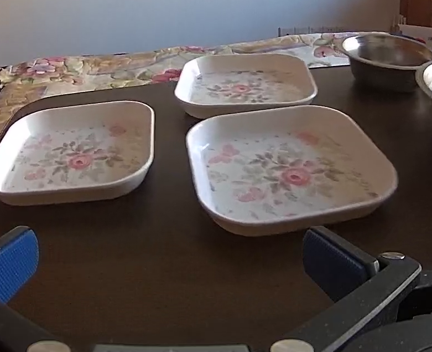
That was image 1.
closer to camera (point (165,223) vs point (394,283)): point (394,283)
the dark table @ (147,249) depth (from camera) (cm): 26
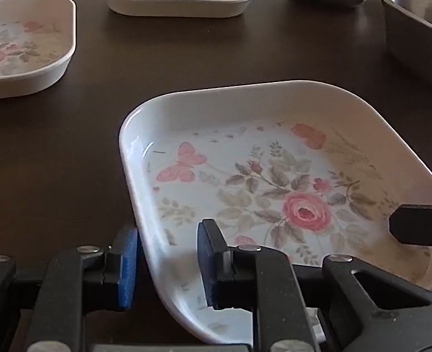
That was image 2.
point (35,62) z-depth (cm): 26
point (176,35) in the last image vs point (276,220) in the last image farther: point (176,35) in the last image
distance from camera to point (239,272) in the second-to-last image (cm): 24
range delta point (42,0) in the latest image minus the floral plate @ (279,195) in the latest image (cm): 13
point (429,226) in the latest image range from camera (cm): 16
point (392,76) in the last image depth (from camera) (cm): 30
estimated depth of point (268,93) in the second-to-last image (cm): 45
